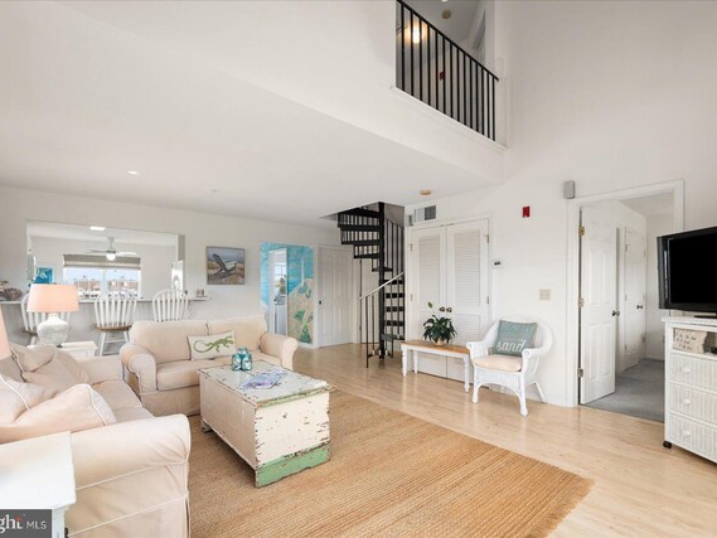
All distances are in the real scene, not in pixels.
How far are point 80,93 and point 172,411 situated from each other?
8.61ft

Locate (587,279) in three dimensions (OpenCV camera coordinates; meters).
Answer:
(2.40, 0.11, 3.81)

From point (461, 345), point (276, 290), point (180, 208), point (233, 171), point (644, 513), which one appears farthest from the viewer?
point (276, 290)

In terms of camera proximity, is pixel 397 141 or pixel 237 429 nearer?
pixel 237 429

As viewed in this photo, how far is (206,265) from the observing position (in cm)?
595

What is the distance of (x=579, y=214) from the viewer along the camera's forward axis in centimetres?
372

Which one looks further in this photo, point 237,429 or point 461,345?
point 461,345

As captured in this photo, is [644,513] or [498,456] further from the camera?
[498,456]

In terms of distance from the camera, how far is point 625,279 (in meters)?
5.15

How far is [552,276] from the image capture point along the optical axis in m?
3.81

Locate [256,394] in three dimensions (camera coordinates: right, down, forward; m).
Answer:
(-0.65, 0.81, 2.39)

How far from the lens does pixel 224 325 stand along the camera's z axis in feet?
14.0

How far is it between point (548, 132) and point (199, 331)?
4.32 m

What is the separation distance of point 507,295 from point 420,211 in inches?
68.3

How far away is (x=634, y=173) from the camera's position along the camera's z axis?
3277 mm

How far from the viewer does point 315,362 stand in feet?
19.3

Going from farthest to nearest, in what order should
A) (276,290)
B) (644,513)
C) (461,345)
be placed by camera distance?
(276,290)
(461,345)
(644,513)

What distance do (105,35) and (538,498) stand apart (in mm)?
3300

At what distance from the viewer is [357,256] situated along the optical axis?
6.37 metres

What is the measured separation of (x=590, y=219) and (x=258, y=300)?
5.11m

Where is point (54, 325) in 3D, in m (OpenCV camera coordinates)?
(-2.73, 0.51, 3.42)

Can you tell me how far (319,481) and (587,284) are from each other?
3.24m

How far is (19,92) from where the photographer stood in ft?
7.36
